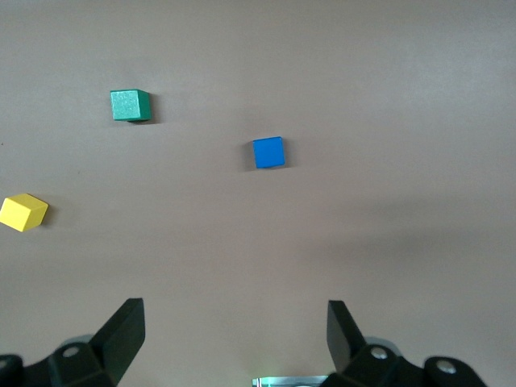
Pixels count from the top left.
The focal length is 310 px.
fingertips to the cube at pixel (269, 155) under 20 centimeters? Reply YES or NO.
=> NO
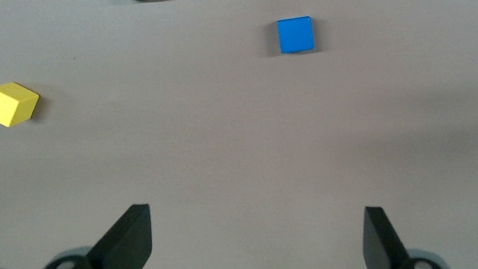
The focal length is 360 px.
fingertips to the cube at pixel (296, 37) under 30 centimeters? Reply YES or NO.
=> NO
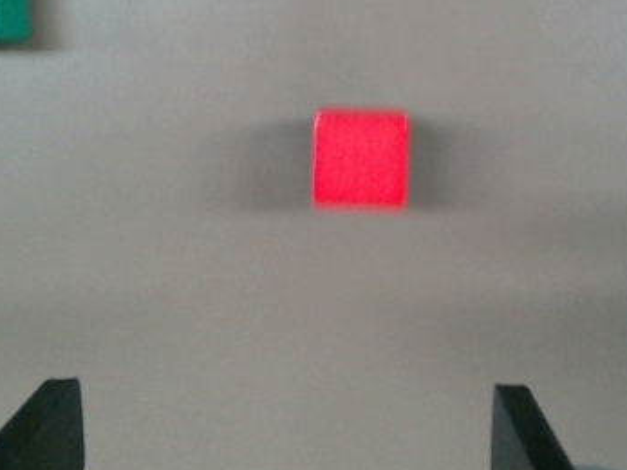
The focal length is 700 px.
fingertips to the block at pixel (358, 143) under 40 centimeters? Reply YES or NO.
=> YES
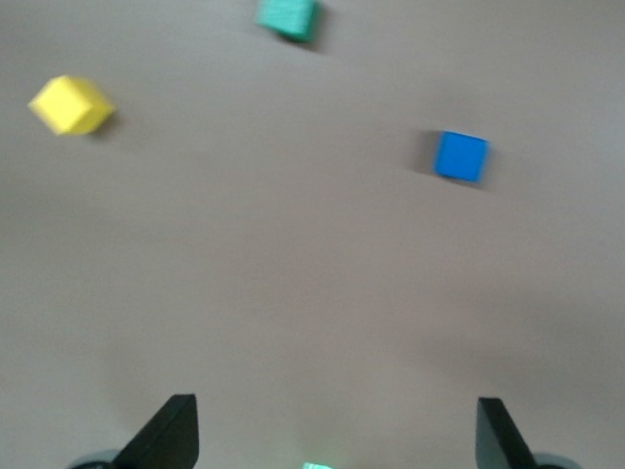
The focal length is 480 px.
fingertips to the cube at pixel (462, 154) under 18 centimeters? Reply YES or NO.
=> NO
